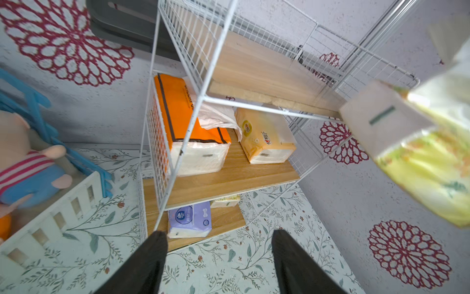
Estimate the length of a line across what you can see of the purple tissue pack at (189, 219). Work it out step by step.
True size ≈ 10.2 cm
Edges: (168, 220), (211, 219)
Apparent size = √((211 - 168)² + (220 - 219)²) = 43 px
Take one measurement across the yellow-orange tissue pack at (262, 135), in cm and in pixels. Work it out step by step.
True size ≈ 10.4 cm
Edges: (242, 136), (292, 134)
Apparent size = √((292 - 242)² + (136 - 134)²) = 50 px
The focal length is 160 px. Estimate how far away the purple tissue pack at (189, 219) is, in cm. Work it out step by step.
Distance = focal length × true size / apparent size = 160 × 10.2 / 43 = 38.0 cm
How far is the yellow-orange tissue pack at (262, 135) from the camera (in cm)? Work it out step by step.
Distance = focal length × true size / apparent size = 160 × 10.4 / 50 = 33.3 cm
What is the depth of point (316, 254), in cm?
56.8
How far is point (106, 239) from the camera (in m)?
0.361
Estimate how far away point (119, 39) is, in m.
0.268
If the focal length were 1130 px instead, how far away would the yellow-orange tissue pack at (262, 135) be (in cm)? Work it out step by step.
Distance = focal length × true size / apparent size = 1130 × 10.4 / 50 = 235.0 cm
